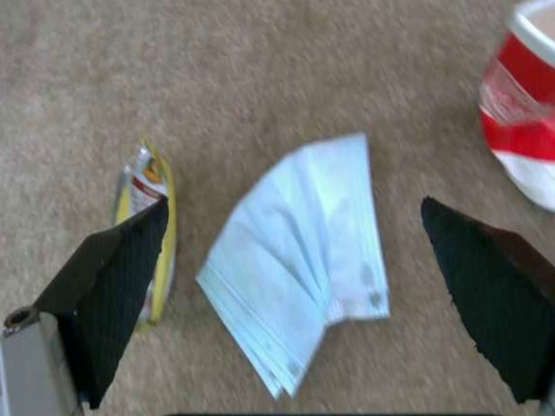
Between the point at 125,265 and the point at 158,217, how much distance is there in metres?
0.026

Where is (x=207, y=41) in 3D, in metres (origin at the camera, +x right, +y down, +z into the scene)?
(-0.060, -0.106, 0.263)

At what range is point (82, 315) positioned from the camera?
2.78 inches

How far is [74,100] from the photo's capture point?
0.287m

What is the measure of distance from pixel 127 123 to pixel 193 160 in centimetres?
7.4

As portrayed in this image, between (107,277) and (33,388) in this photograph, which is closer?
(33,388)

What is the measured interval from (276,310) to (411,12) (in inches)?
7.26

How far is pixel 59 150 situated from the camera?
0.281 metres

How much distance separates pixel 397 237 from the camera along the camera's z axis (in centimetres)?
20.0

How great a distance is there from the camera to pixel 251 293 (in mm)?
208

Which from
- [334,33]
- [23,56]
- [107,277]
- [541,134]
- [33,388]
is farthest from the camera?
[23,56]

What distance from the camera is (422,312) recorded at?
18.9 centimetres

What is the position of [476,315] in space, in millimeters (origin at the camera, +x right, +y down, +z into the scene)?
(61, 25, 95)

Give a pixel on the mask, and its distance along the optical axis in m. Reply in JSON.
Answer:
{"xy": [303, 263], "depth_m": 0.200}

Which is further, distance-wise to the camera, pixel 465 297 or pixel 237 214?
pixel 237 214

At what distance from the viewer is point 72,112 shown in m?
0.285

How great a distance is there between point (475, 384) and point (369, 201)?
0.098 meters

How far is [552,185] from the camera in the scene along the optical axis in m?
0.172
